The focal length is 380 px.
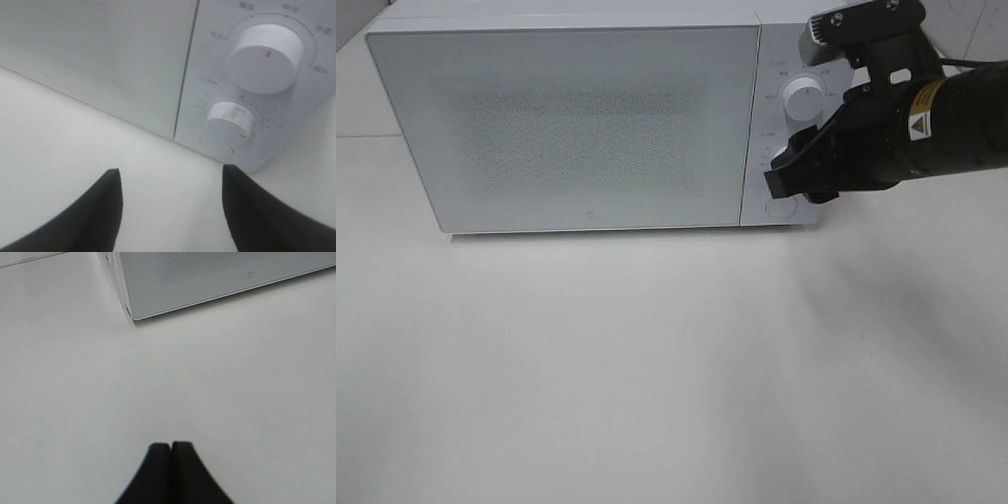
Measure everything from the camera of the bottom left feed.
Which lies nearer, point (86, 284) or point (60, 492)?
point (60, 492)

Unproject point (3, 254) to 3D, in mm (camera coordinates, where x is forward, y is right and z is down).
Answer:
(658, -280, -210)

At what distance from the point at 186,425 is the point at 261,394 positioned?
0.305ft

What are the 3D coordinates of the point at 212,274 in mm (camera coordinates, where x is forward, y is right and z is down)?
(491, 57, -133)

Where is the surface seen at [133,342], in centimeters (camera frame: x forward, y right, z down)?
(50.8, -4.5, -4.6)

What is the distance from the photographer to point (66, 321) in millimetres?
548

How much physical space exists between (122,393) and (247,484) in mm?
175

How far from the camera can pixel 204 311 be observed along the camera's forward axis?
534 millimetres

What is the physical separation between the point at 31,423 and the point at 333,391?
13.38 inches

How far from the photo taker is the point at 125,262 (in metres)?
0.447

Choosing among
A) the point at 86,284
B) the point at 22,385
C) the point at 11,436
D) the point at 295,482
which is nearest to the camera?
the point at 295,482

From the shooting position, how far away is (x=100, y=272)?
61.9 cm

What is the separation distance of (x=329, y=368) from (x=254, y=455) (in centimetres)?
14.8

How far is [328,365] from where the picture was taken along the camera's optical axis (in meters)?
0.452

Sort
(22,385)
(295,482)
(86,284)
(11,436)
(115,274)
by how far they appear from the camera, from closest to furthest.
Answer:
(295,482), (11,436), (22,385), (115,274), (86,284)

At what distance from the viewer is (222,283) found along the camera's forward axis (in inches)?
19.96

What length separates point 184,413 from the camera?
428 millimetres

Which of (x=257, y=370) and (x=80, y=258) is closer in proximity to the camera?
(x=257, y=370)

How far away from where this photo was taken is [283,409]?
0.419 metres

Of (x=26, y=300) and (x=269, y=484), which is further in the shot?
(x=26, y=300)

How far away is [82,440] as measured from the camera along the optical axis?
16.37 inches

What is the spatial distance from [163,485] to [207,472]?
0.039 ft

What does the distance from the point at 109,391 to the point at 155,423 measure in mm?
74
